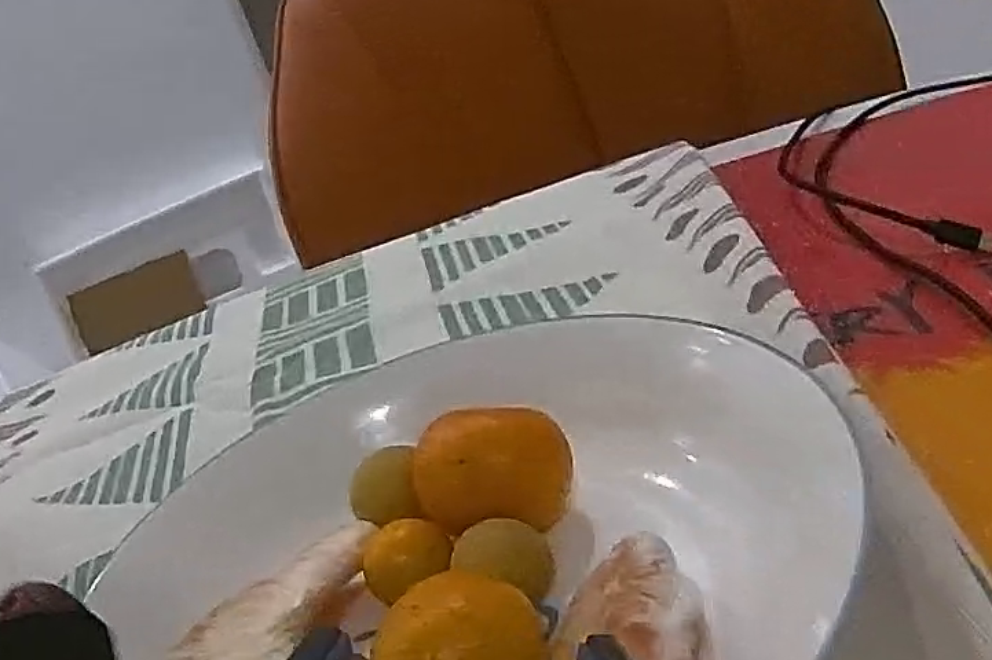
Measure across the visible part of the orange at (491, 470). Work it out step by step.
Physical size ≈ 4.2 cm
Opposite edges: (413, 475), (571, 465)
Size in pixels = √((571 - 413)² + (475 - 465)²) = 158 px
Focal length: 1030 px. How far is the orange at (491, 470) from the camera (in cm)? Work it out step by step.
Distance = focal length · physical size / size in pixels = 1030 · 4.2 / 158 = 27.4 cm
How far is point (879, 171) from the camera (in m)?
0.432
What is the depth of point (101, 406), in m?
0.494
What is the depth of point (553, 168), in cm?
77.2
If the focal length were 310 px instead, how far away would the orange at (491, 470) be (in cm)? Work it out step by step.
Distance = focal length · physical size / size in pixels = 310 · 4.2 / 158 = 8.2 cm
